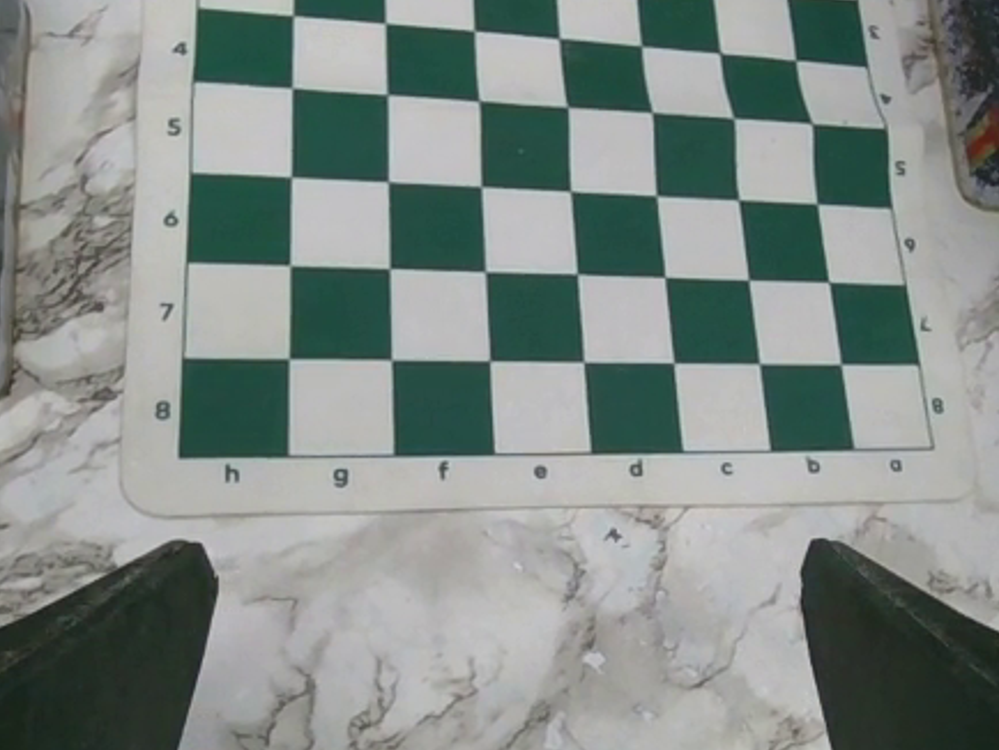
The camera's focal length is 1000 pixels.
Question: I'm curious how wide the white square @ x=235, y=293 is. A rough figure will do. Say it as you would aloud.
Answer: four centimetres

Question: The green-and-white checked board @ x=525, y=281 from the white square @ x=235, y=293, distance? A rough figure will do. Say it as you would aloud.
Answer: eleven centimetres

